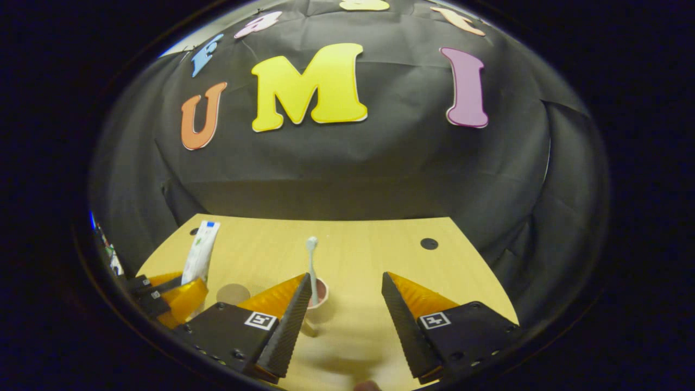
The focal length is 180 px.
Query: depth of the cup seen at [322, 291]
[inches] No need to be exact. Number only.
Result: 9
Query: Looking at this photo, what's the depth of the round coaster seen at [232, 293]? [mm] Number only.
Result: 287
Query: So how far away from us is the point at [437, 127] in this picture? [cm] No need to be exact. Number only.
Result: 36
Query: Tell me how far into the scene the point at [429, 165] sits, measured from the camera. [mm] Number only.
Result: 425
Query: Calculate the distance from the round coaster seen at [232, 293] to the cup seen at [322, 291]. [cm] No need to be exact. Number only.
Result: 22
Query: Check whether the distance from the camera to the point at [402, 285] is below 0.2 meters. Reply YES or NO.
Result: YES
